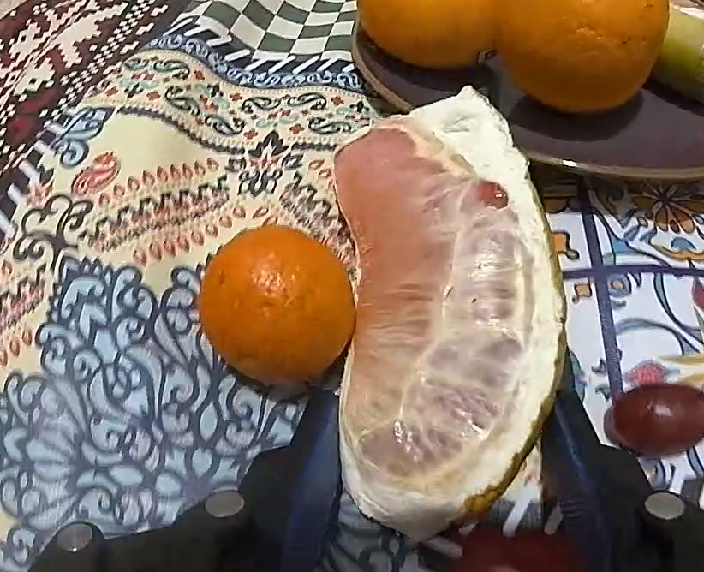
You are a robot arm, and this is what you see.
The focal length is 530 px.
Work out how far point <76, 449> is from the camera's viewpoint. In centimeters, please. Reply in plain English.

The z-distance from the camera to point <76, 449> is 11.4 cm.

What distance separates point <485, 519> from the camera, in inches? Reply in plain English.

The camera is separated from point <485, 519> by 4.2 in.

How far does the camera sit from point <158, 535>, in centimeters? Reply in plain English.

In camera coordinates, point <158, 535> has a depth of 7.5 cm.

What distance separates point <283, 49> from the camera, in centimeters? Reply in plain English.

Measured from the camera, point <283, 49> is 21.1 cm away.

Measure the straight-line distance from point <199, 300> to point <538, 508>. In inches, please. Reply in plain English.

The Euclidean distance from point <199, 300> to point <538, 508> measures 3.6 in.

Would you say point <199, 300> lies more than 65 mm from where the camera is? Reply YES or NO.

YES.

